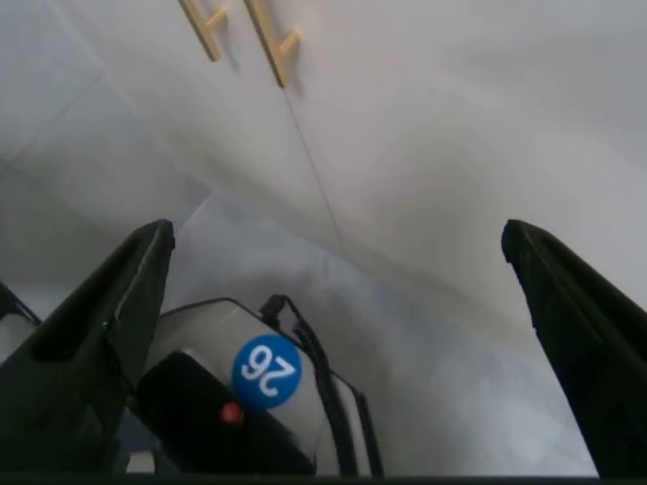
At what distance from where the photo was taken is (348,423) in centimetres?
57.2

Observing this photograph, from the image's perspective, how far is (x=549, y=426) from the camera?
2.237ft

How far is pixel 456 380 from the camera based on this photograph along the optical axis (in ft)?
2.43

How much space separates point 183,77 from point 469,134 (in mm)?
362

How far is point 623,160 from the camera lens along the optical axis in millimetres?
238

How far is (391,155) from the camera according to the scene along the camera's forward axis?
1.241 ft

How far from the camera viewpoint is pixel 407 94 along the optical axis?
0.30 m

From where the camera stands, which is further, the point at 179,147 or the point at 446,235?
the point at 179,147

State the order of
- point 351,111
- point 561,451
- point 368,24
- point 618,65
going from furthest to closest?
1. point 561,451
2. point 351,111
3. point 368,24
4. point 618,65

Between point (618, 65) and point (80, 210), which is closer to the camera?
point (618, 65)

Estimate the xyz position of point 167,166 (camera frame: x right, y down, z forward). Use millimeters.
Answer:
(-323, -158, 895)

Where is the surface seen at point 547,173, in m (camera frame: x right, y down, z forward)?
(0.142, -0.044, 0.280)

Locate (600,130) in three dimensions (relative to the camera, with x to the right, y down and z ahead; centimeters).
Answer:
(14.4, -5.9, 23.1)

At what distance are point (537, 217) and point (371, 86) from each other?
154 mm

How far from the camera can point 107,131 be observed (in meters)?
0.76

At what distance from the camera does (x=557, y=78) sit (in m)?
0.22

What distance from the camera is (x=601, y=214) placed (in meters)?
0.28

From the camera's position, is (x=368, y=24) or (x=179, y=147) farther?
(x=179, y=147)

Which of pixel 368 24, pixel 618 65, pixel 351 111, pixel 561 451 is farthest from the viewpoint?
pixel 561 451

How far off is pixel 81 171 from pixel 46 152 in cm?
7.0

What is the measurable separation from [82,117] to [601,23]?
2.457 ft

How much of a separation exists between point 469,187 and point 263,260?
628 millimetres

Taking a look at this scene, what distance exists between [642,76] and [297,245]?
743mm
